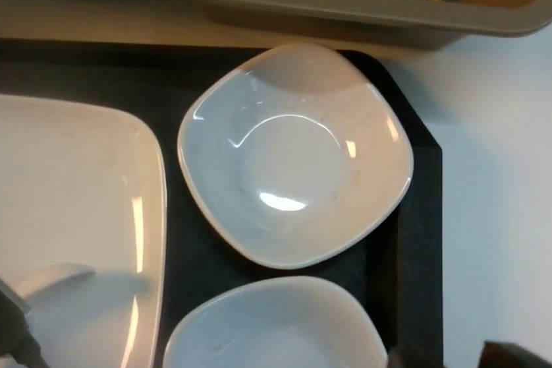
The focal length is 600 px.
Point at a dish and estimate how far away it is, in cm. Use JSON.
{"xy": [295, 146], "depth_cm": 38.7}
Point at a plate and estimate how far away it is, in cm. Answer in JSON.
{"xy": [31, 172], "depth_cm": 38.6}
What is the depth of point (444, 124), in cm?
39.8
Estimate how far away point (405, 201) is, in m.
0.357
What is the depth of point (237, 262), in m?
0.375
